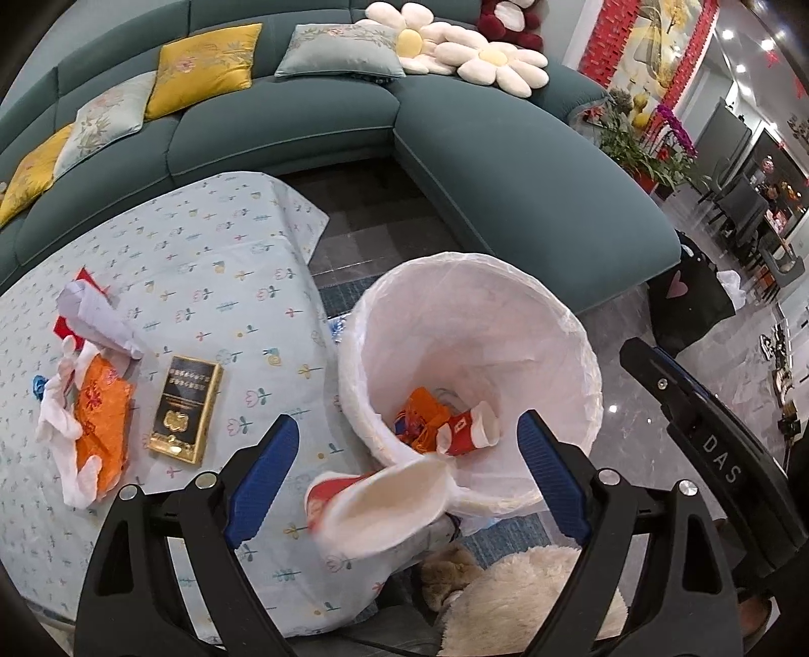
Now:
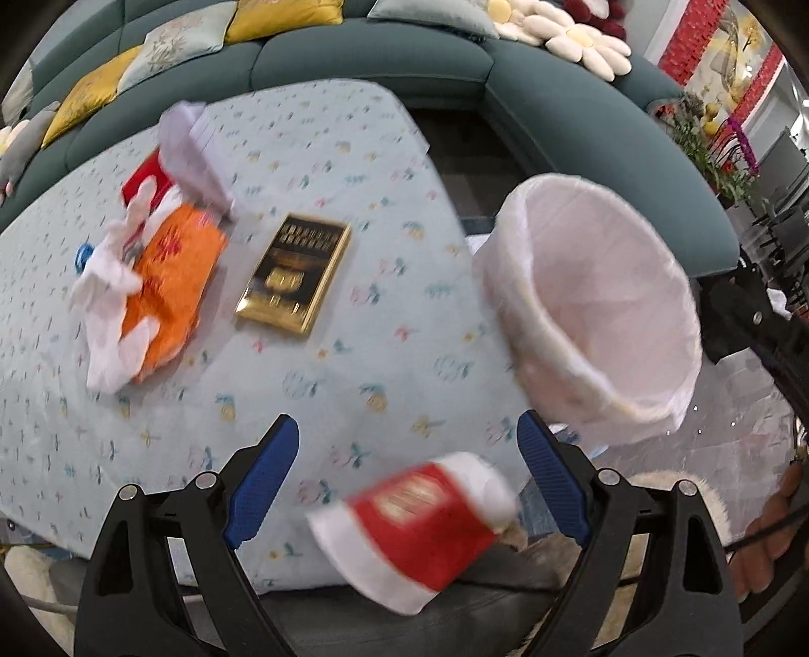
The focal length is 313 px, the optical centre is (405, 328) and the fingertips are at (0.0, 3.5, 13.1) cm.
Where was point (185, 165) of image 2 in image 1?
[87, 329]
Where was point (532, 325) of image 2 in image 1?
[369, 446]
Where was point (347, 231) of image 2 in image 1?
[216, 369]
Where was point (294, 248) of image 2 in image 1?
[179, 391]
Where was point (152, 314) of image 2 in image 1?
[95, 451]
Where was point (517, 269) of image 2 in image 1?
[350, 396]
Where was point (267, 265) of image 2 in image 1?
[163, 407]
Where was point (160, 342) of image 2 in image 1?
[105, 473]
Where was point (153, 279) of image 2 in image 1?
[89, 423]
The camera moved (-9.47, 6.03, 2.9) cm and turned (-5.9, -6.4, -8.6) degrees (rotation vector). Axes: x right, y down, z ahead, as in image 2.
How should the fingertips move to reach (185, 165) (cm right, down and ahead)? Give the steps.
Same point in image 1: (87, 329)
Lens distortion: too large to triangulate
Depth ~ 15.6 cm
Right of the camera ~ -15.5 cm
Down from the camera ~ -11.5 cm
From the fingertips = (right, down, depth) - fingertips = (-15.5, -11.5, 15.6) - (0.0, 3.5, 13.1) = (-15.5, -15.0, 2.5) cm
Would the fingertips close on that exact spot? no
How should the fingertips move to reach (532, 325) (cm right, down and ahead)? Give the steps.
Same point in image 1: (369, 446)
Lens distortion: too large to triangulate
Depth ~ 19.3 cm
Right of the camera ~ 8.3 cm
Down from the camera ~ -0.2 cm
From the fingertips = (right, down, depth) - fingertips = (8.3, -0.2, 19.3) - (0.0, 3.5, 13.1) = (8.3, -3.7, 6.2) cm
Would the fingertips close on that exact spot? no
